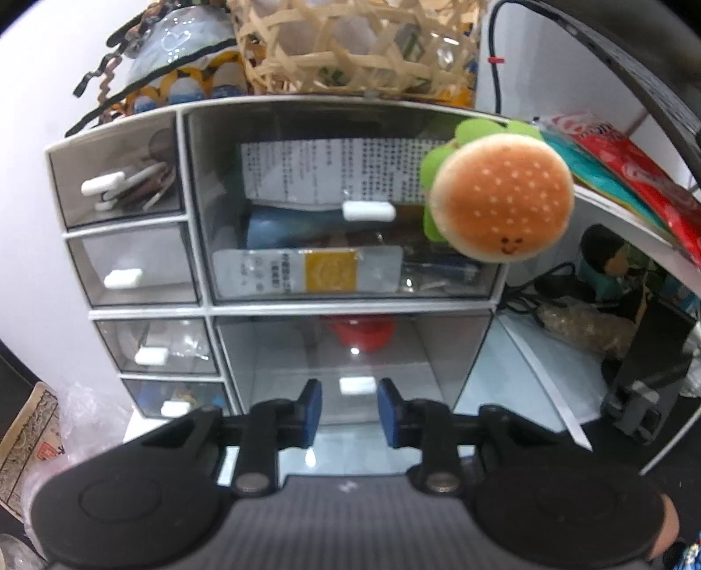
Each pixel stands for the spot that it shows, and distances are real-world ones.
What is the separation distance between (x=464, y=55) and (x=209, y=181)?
11.2cm

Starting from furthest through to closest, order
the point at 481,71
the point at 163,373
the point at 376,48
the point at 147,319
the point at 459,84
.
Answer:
1. the point at 481,71
2. the point at 163,373
3. the point at 147,319
4. the point at 459,84
5. the point at 376,48

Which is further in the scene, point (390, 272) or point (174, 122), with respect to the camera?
point (390, 272)

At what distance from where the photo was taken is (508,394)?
22.3cm

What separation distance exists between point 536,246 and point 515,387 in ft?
0.527

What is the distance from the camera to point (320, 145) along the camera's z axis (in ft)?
0.367

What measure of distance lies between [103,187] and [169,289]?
5.8 centimetres

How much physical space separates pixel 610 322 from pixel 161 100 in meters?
0.401

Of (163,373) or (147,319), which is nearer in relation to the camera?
(147,319)

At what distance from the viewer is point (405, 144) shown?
11.3 cm

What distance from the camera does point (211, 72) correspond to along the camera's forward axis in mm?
120

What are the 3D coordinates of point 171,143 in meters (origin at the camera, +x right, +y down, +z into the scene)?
(-0.068, -0.064, 0.100)

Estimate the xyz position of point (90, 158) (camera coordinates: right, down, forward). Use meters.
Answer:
(-0.109, -0.064, 0.094)

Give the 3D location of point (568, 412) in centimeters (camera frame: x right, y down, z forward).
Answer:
(17.1, 8.0, 20.1)

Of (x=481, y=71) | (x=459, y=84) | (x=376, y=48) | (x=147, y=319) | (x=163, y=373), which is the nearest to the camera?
(x=376, y=48)

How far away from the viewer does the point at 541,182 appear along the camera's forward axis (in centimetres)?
9.0

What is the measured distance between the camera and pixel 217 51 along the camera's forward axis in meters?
0.112

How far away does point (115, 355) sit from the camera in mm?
154

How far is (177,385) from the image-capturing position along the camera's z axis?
16.9 cm

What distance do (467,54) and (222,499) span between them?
0.157 meters

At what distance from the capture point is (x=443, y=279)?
149mm

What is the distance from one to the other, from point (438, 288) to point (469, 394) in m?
0.114
